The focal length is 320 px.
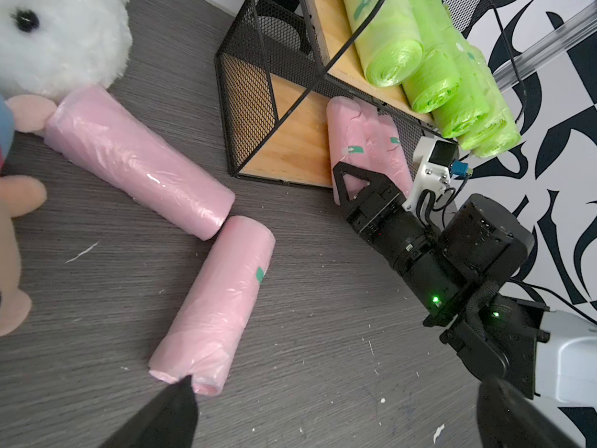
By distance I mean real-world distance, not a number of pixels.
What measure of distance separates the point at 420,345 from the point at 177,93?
44.1 centimetres

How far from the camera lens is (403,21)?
24.9cm

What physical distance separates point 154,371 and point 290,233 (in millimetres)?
194

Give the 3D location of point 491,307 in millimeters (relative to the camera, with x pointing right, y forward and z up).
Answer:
(184, 286, -73)

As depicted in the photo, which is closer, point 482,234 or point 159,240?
point 482,234

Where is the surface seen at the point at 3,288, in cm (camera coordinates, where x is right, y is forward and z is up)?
(-15.0, 18.2, -3.1)

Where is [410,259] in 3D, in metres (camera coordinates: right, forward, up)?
(0.119, 0.327, -0.034)

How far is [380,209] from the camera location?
0.339 m

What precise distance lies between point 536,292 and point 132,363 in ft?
2.374

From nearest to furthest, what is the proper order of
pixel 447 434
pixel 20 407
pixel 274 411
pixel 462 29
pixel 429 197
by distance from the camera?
pixel 20 407 < pixel 274 411 < pixel 429 197 < pixel 447 434 < pixel 462 29

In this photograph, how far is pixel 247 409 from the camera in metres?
0.287

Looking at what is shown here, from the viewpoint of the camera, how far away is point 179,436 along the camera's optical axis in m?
0.092

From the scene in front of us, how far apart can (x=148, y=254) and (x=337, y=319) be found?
0.215 m

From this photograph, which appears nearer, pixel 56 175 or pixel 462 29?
pixel 56 175

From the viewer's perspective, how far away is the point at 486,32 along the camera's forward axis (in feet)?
1.993

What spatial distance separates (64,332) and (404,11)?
336 millimetres

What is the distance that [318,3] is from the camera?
268mm

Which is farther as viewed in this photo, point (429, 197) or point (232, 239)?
point (429, 197)

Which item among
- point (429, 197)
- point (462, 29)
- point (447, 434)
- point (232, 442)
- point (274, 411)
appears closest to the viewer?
point (232, 442)

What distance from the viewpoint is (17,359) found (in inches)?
8.60

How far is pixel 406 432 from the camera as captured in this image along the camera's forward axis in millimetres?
386

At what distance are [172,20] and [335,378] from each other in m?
0.429

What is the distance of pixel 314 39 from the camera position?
0.258 metres
